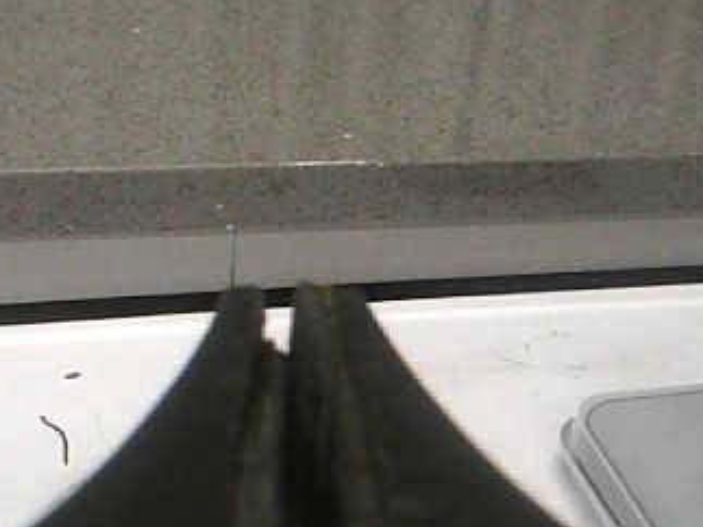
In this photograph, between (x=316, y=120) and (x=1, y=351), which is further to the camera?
(x=316, y=120)

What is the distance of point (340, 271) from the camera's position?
61.4cm

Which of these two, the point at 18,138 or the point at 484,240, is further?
the point at 484,240

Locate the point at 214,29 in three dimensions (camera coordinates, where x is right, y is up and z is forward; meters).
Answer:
(-0.093, 0.159, 0.711)

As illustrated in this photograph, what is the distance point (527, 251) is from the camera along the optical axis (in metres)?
0.64

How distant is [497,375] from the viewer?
1.924ft

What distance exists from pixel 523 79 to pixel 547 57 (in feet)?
0.15

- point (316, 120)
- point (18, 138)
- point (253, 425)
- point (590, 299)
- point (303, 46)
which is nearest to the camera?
point (253, 425)

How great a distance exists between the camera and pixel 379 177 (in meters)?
0.58

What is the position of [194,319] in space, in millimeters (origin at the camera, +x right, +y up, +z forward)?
(-87, -31, 600)

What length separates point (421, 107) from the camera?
636 millimetres

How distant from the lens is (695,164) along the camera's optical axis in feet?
2.04

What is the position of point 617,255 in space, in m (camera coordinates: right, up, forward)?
(0.159, 0.006, 0.657)

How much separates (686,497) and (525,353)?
0.15 metres

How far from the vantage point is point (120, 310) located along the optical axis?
599 mm

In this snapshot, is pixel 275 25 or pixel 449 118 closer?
pixel 449 118

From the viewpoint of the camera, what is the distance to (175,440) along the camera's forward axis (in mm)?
84

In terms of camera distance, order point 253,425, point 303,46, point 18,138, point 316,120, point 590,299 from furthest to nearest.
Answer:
point 303,46 → point 590,299 → point 316,120 → point 18,138 → point 253,425

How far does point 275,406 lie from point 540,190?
52.3 centimetres

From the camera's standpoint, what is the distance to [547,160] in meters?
0.60

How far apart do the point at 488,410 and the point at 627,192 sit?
158 millimetres

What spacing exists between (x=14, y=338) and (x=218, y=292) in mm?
112

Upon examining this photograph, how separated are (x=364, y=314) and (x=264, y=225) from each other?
18.65 inches
